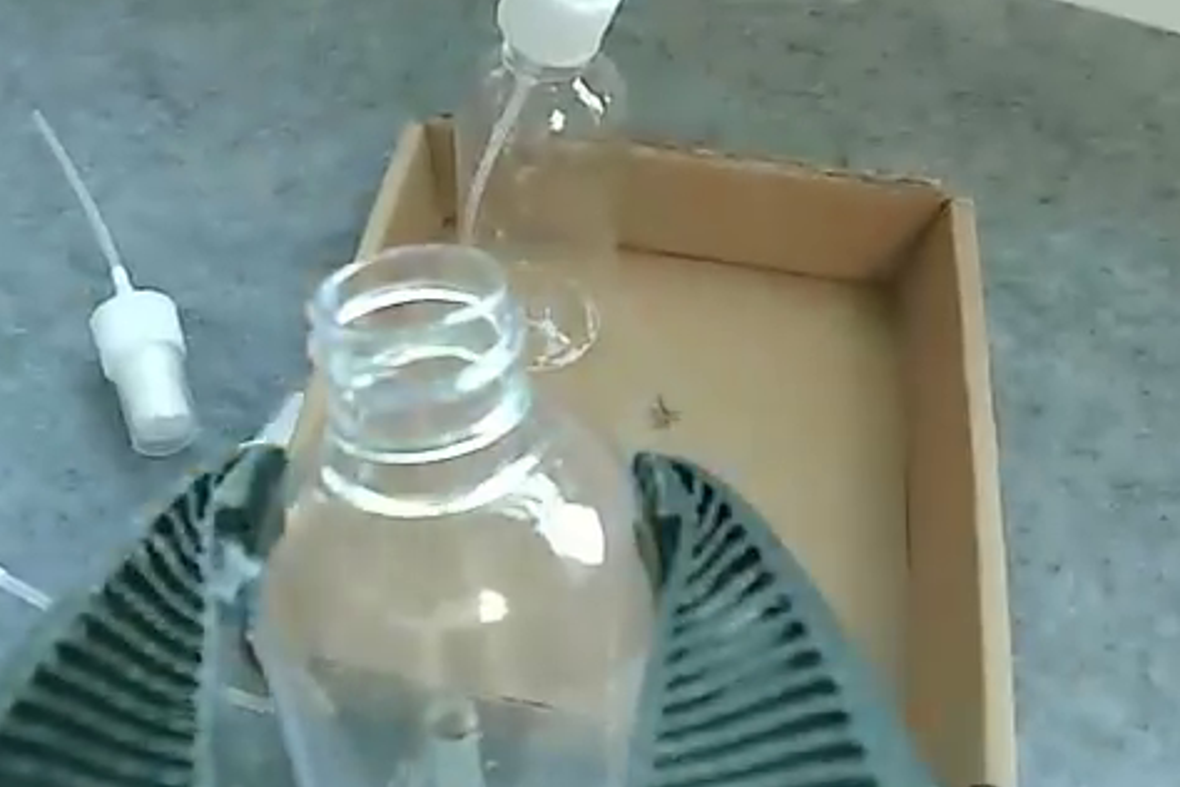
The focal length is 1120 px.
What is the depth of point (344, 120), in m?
0.376
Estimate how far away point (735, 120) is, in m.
0.377
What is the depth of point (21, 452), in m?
0.297
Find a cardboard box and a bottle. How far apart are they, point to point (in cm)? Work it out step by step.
Cardboard box: at (792, 344), depth ≈ 31.8 cm
Bottle: at (543, 113), depth ≈ 25.1 cm
Offset in the image plane ≈ 9.3 cm
Depth offset = 31.8 - 25.1 = 6.7 cm
Straight-line distance = √(offset in the image plane² + depth offset²) = √(9.3² + 6.7²) = 11.5 cm
